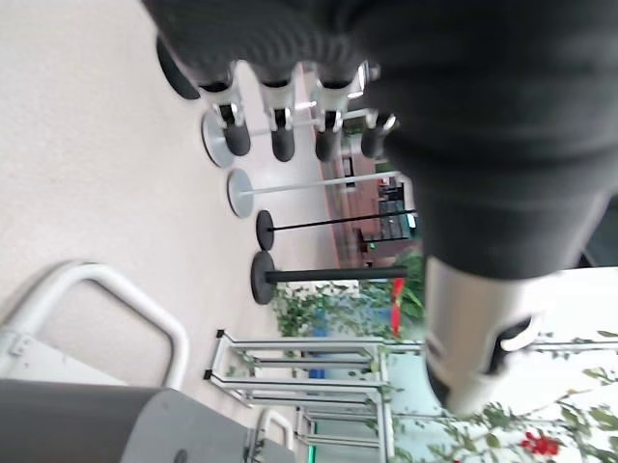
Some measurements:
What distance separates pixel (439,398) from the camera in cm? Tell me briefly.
Approximately 9.6 cm.
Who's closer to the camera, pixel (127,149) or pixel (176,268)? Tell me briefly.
Pixel (127,149) is closer to the camera.
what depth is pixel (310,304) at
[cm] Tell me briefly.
About 211.9 cm.
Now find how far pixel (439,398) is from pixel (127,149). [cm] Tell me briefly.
About 104.2 cm apart.
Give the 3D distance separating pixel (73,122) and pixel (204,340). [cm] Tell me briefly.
About 80.4 cm apart.
